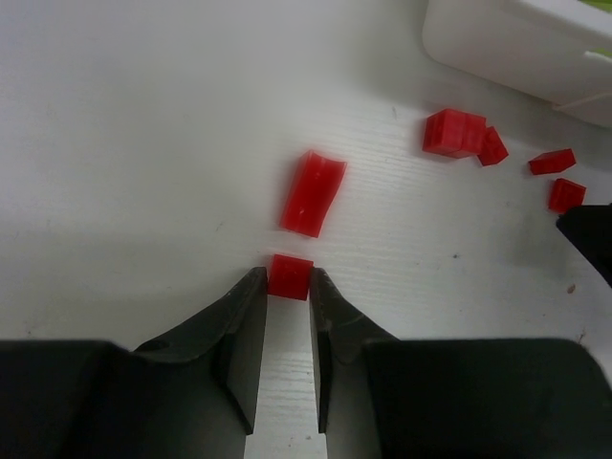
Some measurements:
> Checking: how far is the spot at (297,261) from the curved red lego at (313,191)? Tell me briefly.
I get 0.03 meters.
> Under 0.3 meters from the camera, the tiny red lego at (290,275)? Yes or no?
yes
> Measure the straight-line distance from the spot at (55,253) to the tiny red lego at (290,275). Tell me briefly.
0.09 meters or so.
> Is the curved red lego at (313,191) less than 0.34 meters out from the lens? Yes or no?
yes
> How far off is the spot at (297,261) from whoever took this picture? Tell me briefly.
It's about 0.15 meters away.
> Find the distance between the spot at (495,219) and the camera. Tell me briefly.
The camera is 0.18 meters from the spot at (495,219).
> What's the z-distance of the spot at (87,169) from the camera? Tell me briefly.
I'd say 0.14 meters.
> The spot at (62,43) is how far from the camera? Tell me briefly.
Somewhere near 0.14 meters.
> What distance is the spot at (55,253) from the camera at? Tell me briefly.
Its depth is about 0.14 meters.
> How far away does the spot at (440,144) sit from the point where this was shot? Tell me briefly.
Maybe 0.16 meters.
